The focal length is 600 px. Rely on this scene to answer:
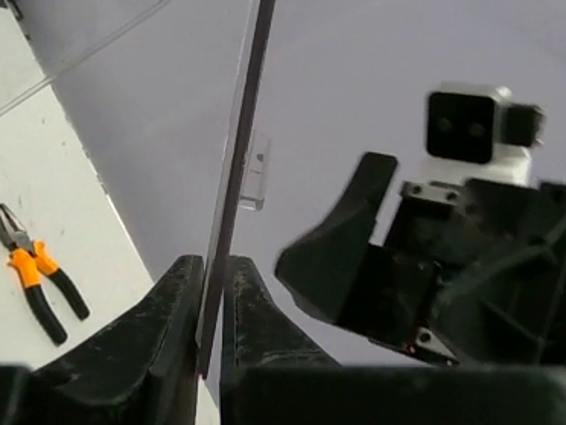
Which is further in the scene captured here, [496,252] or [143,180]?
[143,180]

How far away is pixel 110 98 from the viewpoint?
807 mm

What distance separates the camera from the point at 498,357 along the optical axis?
27.0cm

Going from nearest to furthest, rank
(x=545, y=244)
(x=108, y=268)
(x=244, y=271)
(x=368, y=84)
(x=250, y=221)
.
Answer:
(x=244, y=271) < (x=545, y=244) < (x=108, y=268) < (x=368, y=84) < (x=250, y=221)

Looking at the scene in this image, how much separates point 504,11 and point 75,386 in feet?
2.37

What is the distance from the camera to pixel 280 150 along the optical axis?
2.527 feet

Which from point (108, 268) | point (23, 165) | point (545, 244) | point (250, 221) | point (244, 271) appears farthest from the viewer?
point (250, 221)

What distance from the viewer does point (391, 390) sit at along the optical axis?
34mm

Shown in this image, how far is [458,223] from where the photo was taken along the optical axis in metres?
0.31

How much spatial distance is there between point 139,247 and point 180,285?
0.71 metres

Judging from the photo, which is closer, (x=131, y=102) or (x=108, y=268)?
(x=108, y=268)

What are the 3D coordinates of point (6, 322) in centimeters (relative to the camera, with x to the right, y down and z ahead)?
(-24.0, 9.5, 50.2)

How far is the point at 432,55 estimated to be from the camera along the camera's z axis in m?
0.71

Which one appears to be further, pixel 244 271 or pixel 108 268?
pixel 108 268

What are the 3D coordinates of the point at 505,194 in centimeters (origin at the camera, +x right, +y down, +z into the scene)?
(11.2, -0.9, 30.9)

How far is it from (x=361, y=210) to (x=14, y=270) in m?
0.37

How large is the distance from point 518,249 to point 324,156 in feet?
1.63

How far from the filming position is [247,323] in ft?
0.32

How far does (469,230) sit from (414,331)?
0.187 feet

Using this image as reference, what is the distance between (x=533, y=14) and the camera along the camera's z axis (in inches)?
26.92

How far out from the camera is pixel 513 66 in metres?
0.70

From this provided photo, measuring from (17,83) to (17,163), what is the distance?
0.13 metres

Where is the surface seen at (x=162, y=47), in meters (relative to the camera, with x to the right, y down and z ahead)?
(-0.161, -0.218, 0.779)
